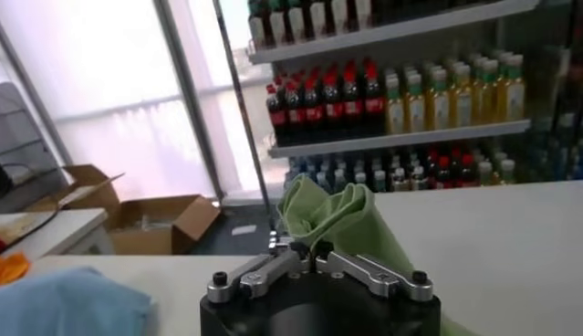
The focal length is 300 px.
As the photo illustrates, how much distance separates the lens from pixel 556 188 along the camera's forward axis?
1.657 ft

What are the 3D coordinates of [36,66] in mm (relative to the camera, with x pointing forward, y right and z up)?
(2031, -1731, 688)

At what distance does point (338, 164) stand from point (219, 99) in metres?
0.99

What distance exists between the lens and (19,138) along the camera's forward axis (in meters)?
2.14

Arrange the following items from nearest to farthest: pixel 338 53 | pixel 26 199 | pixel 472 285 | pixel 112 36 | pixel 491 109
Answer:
pixel 472 285, pixel 491 109, pixel 338 53, pixel 112 36, pixel 26 199

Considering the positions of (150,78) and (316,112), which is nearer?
(316,112)

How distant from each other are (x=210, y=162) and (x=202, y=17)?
0.86 m

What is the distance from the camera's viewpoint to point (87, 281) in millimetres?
386

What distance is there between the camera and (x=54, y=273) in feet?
1.27

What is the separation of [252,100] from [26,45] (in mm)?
1596

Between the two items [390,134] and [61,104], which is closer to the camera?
[390,134]

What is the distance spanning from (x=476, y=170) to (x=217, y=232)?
1.54m

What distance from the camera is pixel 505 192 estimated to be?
0.52 metres

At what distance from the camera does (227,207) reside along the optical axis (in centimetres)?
215.3

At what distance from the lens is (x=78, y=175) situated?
2.21 m

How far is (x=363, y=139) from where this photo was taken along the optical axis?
1089 mm

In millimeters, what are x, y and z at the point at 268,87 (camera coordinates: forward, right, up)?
(1154, -87, 307)

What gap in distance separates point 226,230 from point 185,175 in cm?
51.6

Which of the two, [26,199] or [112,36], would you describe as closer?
[112,36]

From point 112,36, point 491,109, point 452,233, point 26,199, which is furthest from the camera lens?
point 26,199

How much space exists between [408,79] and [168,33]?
4.596 ft

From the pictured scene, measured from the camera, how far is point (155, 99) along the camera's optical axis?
77.63 inches

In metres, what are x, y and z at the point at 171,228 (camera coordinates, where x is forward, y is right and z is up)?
(1.737, -0.694, -0.352)
